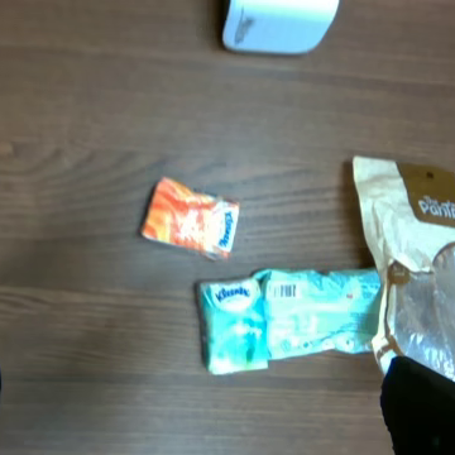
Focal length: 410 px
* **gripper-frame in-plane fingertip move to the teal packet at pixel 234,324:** Right 3.8 cm, down 14.7 cm.
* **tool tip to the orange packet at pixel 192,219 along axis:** 23.6 cm.
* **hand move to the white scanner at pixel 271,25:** Right 7.0 cm, up 7.4 cm, forward 31.2 cm.
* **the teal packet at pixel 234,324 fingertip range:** 24.9 cm.
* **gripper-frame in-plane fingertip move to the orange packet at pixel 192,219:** Right 0.4 cm, down 6.9 cm.
